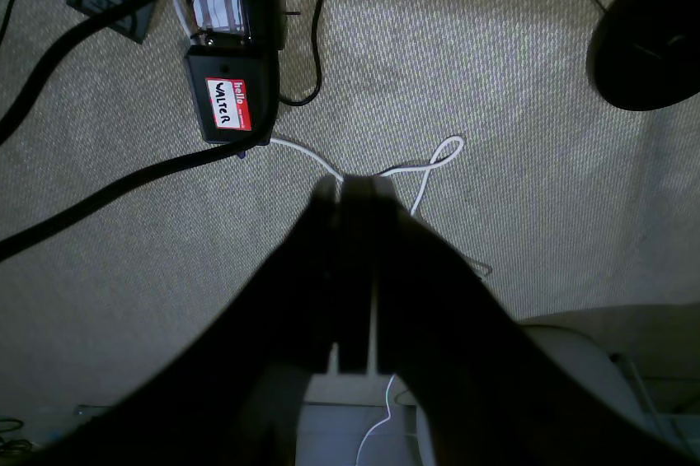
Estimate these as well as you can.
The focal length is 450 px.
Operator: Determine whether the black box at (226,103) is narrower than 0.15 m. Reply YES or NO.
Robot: YES
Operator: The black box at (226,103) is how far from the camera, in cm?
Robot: Depth: 65.4 cm.
